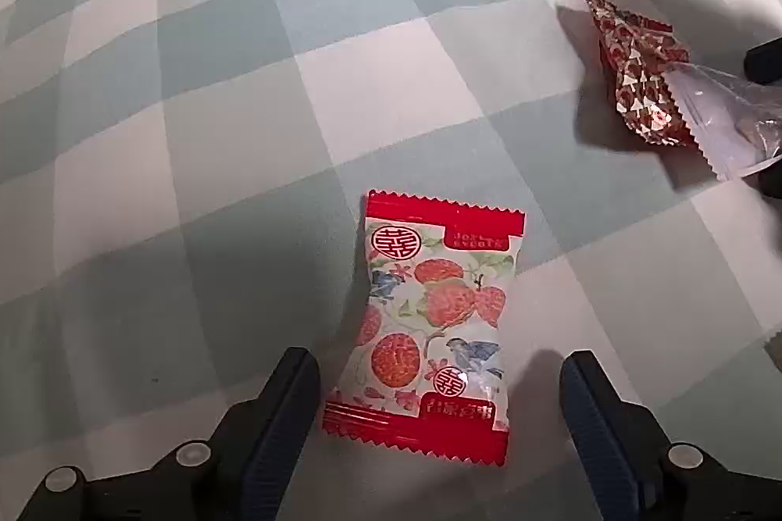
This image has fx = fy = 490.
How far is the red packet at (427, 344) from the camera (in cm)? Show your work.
Actual size ≈ 7.4 cm
Edges: (412, 451), (449, 201)
Size in the image = √((449 - 412)² + (451 - 201)²) = 253 px
Depth = focal length × actual size / size in the image = 490 × 7.4 / 253 = 14.3 cm
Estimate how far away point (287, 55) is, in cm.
17.4
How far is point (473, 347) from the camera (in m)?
0.130
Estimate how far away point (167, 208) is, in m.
0.148
